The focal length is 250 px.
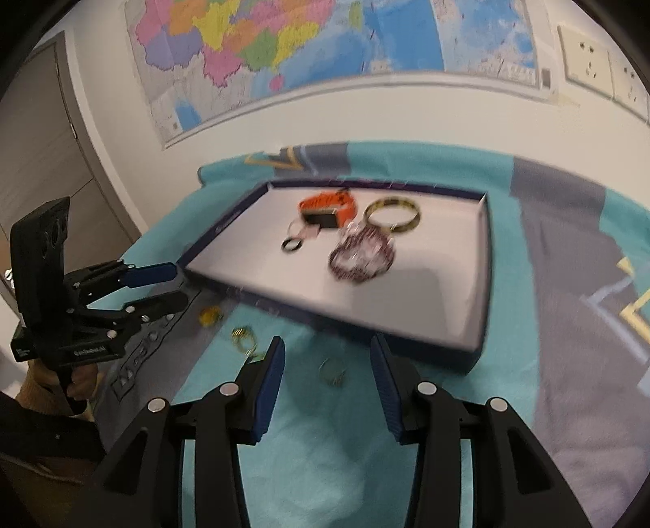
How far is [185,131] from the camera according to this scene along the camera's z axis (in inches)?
19.73

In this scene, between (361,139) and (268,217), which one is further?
(361,139)

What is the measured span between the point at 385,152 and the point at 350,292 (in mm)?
248

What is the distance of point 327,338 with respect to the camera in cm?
17.6

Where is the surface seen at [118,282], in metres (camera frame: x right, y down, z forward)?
(-0.198, 0.002, 0.176)

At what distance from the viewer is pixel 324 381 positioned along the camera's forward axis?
0.507 ft

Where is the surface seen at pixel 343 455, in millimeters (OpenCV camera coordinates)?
(10, 100, 118)

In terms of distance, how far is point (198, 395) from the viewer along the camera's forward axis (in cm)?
16.3

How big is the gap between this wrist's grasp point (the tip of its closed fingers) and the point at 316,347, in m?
0.047

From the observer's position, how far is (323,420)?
5.34 inches

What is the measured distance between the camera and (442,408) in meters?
0.064

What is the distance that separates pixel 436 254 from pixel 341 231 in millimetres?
101

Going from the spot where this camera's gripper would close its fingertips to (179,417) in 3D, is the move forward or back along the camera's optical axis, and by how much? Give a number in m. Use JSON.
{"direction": "back", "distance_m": 0.065}

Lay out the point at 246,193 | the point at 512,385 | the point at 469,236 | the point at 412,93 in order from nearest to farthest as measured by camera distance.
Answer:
the point at 512,385, the point at 469,236, the point at 412,93, the point at 246,193

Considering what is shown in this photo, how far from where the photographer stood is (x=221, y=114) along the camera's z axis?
42.0 centimetres

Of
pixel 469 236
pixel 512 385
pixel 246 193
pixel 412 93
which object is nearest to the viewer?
pixel 512 385

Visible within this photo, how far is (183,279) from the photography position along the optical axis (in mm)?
274

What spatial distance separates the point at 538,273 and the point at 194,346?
0.317 meters

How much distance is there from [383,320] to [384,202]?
0.155 metres

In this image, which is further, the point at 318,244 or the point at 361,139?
the point at 361,139

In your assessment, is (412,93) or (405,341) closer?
(405,341)

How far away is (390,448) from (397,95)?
15.51 inches

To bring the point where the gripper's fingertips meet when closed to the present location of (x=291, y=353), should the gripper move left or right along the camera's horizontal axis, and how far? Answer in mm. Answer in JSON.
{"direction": "left", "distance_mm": 26}

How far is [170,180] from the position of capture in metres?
0.703

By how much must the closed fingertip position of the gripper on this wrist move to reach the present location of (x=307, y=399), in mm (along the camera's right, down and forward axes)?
(-13, 40, 19)

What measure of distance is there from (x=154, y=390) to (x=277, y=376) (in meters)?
0.165

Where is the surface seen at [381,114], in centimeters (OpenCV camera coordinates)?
(8.2, -24.8, 30.4)
